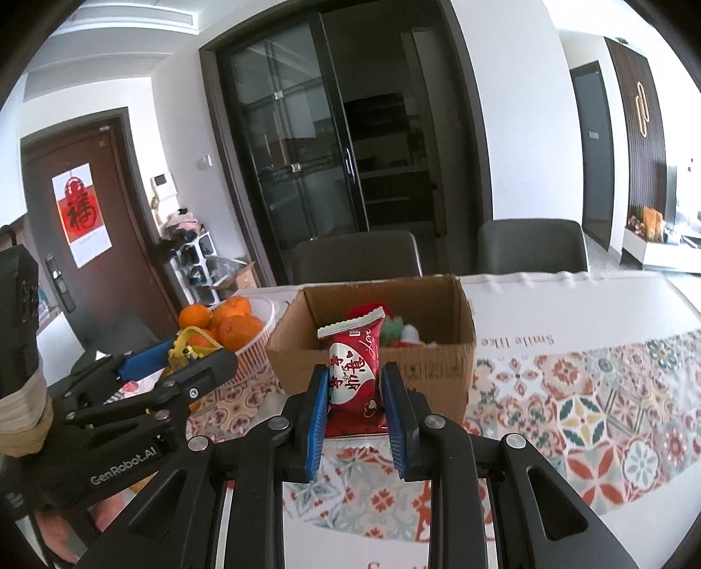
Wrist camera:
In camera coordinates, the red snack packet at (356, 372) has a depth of 0.4 feet.
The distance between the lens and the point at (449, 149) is 4.4 feet.
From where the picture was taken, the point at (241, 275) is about 5.7 feet away.
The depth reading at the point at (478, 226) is 4.8 feet.
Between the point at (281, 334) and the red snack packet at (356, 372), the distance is 0.8 feet.
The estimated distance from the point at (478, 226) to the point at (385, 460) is 5.0 feet.
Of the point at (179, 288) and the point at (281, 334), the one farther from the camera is the point at (179, 288).
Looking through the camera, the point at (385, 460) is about 1.0 feet away.
